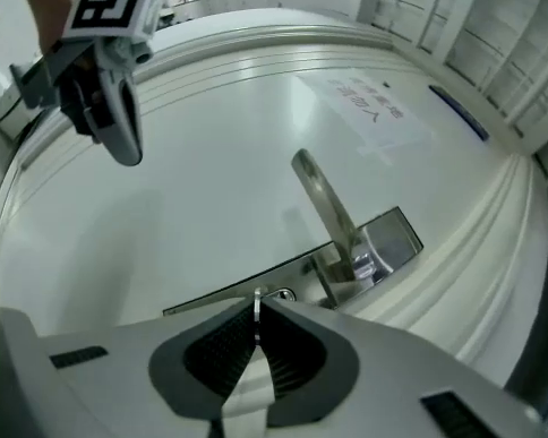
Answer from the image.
Judging by depth only, is point column 177, row 197 nearer to the viewer than point column 342, row 294? Yes or no? Answer: No.
Does point column 396, row 128 appear deeper in the image than point column 144, row 326? Yes or no? Answer: Yes.
Point column 155, row 88 or point column 330, row 143, which one's closer? Answer: Point column 330, row 143.
Depth to point column 171, row 318, please. Answer: 2.6 in.
